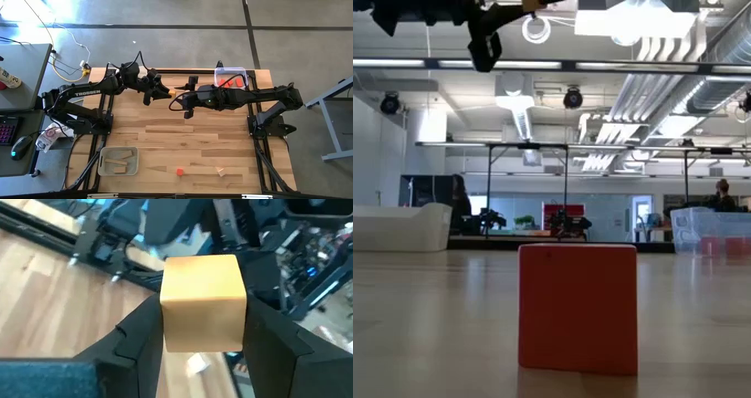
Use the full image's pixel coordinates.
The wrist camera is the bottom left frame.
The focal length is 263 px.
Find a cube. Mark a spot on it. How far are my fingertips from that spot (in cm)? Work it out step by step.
Where the fingertips would meet: at (202, 308), depth ≈ 11.0 cm
Cube: at (202, 302), depth ≈ 9.6 cm
Ahead = object depth − fingertip depth = 9.6 − 11.0 = -1.4 cm
Right of the fingertips ≈ -0.1 cm
Down from the fingertips ≈ -0.4 cm
Distance = √(ahead² + right² + down²) = √((-1.4)² + (-0.1)² + (-0.4)²) = 1.5 cm
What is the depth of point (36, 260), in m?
0.54
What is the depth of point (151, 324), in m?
0.08
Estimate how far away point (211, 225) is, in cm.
17.7
